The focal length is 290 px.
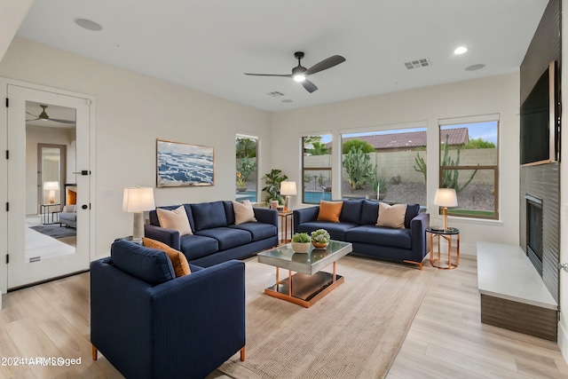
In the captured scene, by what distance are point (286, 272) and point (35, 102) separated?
3831 millimetres

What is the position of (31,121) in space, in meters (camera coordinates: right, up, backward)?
(-3.08, 0.83, -3.53)

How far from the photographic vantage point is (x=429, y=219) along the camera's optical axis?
466cm

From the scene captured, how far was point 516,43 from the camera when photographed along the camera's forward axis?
3529 mm

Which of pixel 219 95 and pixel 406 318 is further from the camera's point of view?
pixel 219 95

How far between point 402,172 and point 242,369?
190 inches

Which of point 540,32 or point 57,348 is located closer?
point 57,348

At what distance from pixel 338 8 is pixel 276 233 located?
3522 mm

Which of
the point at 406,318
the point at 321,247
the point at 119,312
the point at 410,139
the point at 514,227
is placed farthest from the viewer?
the point at 410,139

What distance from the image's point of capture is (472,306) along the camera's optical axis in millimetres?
2947

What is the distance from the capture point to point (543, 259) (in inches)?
113

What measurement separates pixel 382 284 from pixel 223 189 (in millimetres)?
3696

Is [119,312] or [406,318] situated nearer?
[119,312]

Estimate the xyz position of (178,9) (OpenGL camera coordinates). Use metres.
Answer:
(-1.04, 1.78, -2.86)

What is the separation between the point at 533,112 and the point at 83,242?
19.3 ft

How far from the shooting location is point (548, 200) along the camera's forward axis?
2.73m

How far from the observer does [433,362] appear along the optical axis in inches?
82.3

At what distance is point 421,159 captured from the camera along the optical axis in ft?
18.1

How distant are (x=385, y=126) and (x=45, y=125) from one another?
5423 millimetres

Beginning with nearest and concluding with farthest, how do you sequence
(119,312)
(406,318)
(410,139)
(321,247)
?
(119,312), (406,318), (321,247), (410,139)

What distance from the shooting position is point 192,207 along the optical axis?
4.64 metres

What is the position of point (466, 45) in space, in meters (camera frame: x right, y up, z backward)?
(2.27, 1.79, -3.60)

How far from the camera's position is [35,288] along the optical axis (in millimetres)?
3461
